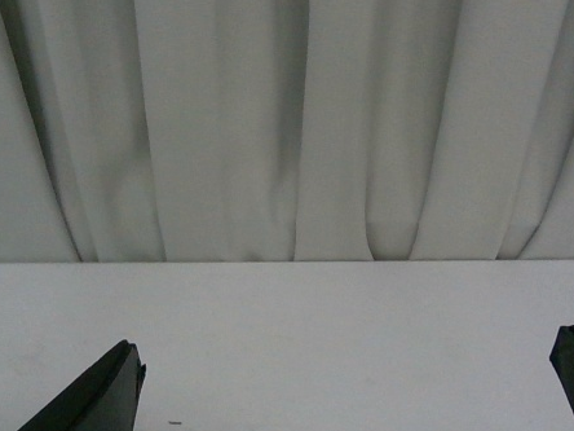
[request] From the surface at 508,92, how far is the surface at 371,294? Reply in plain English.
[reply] A straight line from the surface at 508,92 to the surface at 371,294 would be 23 centimeters long.
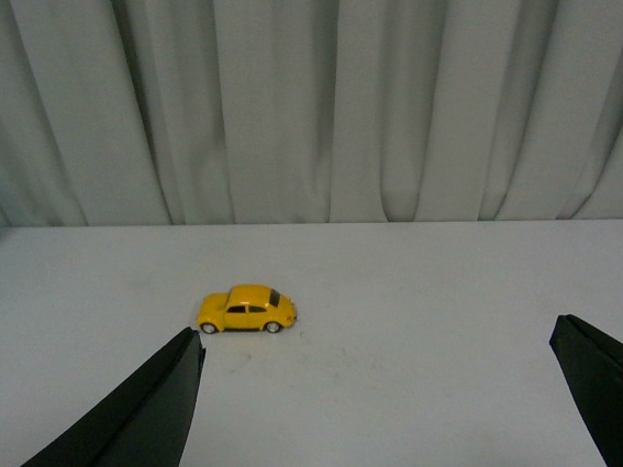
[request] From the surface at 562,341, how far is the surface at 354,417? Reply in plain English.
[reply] A straight line from the surface at 562,341 to the surface at 354,417 would be 31 centimeters long.
